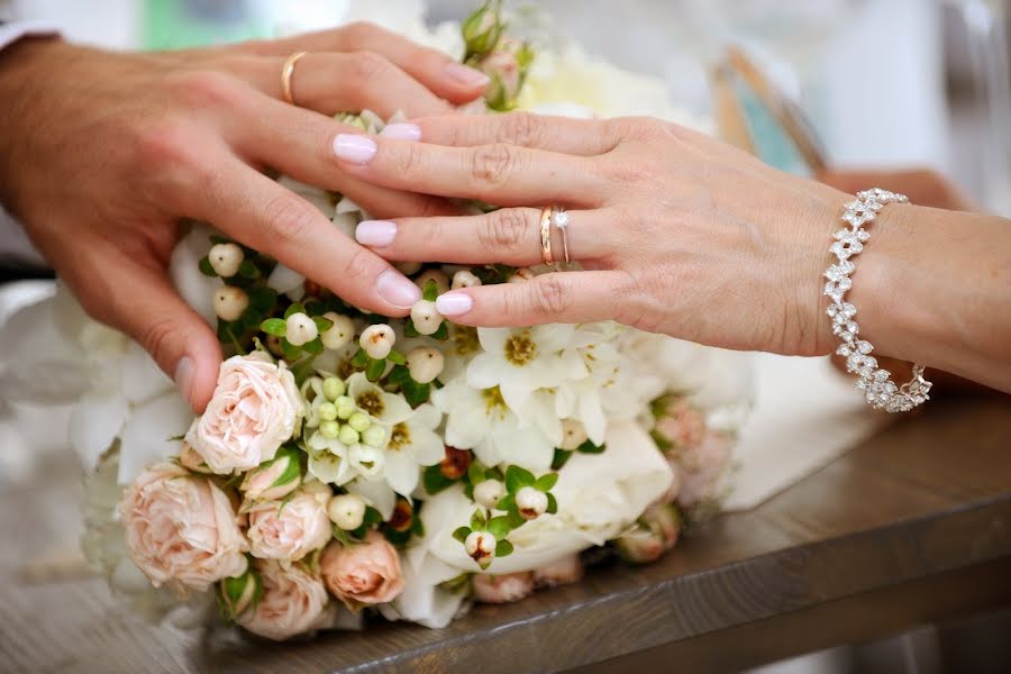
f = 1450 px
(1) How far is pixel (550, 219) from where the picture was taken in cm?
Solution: about 46.8 centimetres
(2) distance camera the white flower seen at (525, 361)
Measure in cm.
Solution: about 46.4 centimetres
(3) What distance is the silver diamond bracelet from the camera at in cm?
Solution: about 46.6 centimetres
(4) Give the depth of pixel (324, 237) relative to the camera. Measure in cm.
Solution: about 46.2 centimetres
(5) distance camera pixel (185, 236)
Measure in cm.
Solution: about 50.6 centimetres
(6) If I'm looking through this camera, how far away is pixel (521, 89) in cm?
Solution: about 53.1 centimetres
